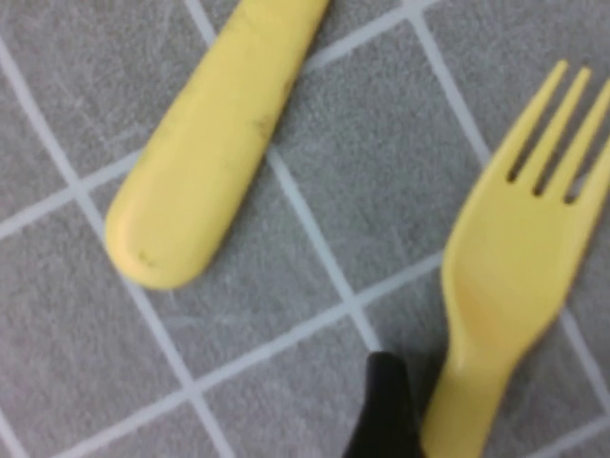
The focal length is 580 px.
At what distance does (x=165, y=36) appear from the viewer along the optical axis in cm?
12.4

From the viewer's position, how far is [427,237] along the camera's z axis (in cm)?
13.2

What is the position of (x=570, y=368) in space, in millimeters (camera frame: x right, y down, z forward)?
(63, 30, 137)

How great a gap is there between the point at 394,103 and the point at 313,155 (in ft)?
0.070

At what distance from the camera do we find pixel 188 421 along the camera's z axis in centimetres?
13.1

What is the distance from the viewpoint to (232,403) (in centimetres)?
13.1

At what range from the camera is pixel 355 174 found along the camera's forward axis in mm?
129

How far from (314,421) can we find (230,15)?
92 mm

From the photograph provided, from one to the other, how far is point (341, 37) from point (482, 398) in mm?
82

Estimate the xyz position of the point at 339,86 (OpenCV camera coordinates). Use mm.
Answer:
(8, -34, 128)

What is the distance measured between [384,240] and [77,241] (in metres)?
0.068

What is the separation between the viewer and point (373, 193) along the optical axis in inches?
5.12

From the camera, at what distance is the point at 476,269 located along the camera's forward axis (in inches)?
4.95

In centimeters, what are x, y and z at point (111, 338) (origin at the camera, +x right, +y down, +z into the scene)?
(-4.2, 2.1, 12.8)

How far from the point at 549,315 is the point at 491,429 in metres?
0.031

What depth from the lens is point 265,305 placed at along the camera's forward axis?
0.427 ft

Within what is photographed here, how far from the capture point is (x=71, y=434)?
0.129 metres

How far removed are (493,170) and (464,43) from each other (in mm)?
29
